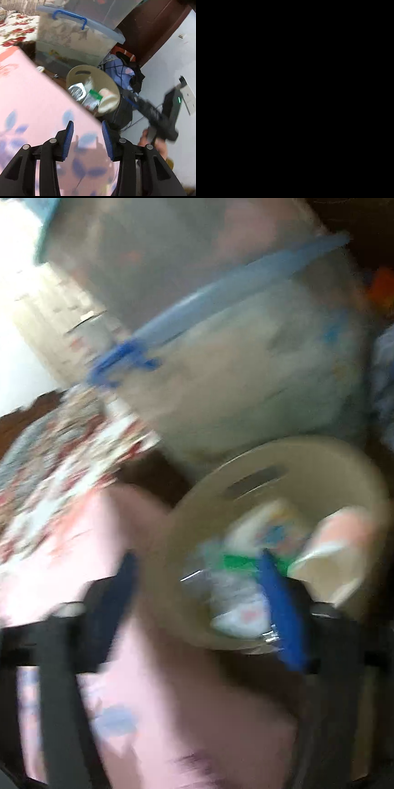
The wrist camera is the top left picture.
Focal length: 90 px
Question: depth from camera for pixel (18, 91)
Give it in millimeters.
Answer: 164 millimeters

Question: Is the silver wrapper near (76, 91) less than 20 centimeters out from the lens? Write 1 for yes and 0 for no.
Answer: 0

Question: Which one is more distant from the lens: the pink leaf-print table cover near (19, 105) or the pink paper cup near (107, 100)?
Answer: the pink paper cup

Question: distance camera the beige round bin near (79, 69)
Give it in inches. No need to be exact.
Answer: 14 inches

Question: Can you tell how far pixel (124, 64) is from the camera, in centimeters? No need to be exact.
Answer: 69 centimeters

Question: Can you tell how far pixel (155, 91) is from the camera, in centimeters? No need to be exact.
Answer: 75 centimeters

